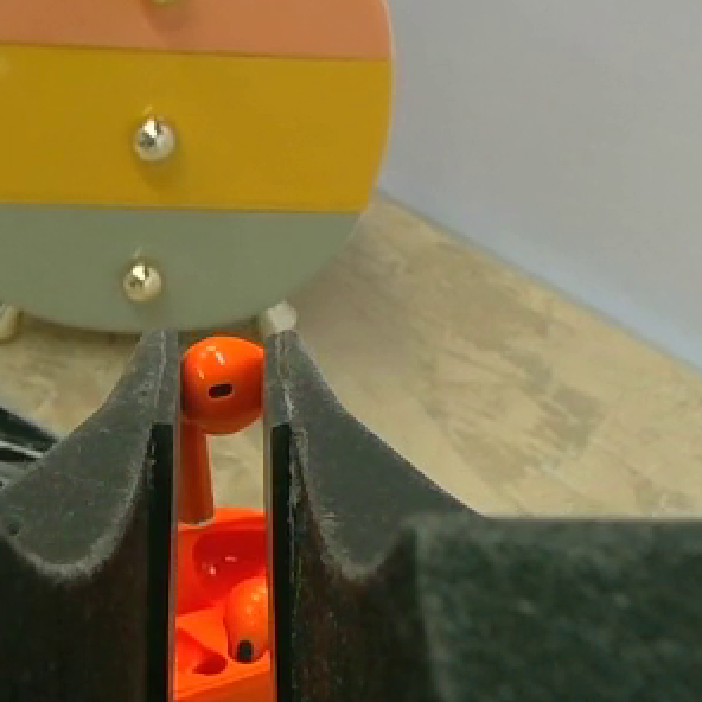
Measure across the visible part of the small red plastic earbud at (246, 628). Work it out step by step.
True span ≈ 1.6 cm
Edges: (246, 579), (246, 662)
Apparent span = 662 - 579 = 83 px
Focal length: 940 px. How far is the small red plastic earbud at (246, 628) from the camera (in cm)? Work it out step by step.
Distance from the camera = focal length · true span / apparent span = 940 · 1.6 / 83 = 18.1 cm
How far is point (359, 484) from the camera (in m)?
0.085
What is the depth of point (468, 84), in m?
0.657
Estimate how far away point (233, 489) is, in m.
0.432
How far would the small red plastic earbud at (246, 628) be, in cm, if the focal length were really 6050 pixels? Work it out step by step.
Distance from the camera = focal length · true span / apparent span = 6050 · 1.6 / 83 = 116.6 cm
